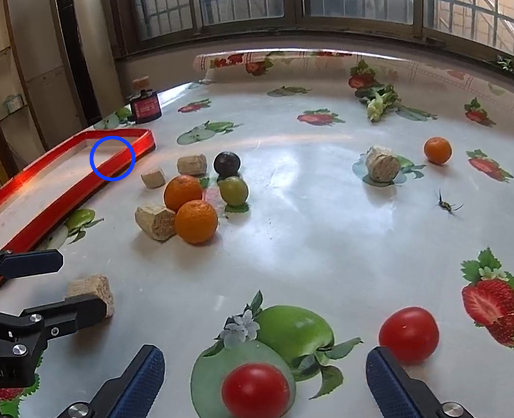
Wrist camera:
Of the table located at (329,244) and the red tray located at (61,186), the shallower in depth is the table.
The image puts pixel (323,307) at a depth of 17.9 cm.
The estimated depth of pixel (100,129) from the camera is 54.5 cm.
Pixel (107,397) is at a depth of 6.8 cm.
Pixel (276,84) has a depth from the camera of 67.6 cm.
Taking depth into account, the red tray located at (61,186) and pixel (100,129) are 21.8 cm apart.
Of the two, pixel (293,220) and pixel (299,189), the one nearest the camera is pixel (293,220).
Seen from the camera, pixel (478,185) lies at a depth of 28.4 cm.
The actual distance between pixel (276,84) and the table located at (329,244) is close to 55.8 cm.
